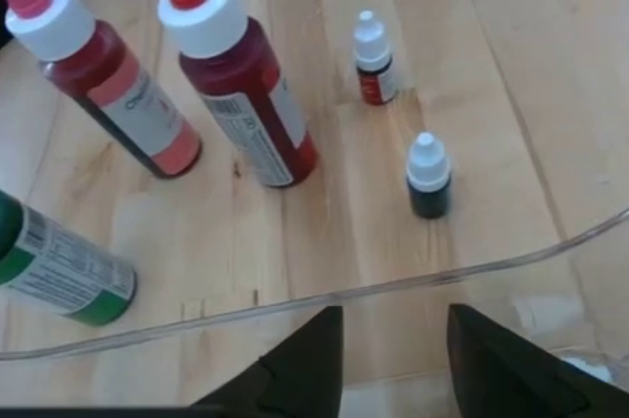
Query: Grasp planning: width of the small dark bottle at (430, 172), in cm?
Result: 1.8
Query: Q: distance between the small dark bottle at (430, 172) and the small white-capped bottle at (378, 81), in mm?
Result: 77
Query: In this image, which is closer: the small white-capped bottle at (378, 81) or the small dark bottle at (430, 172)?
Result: small dark bottle
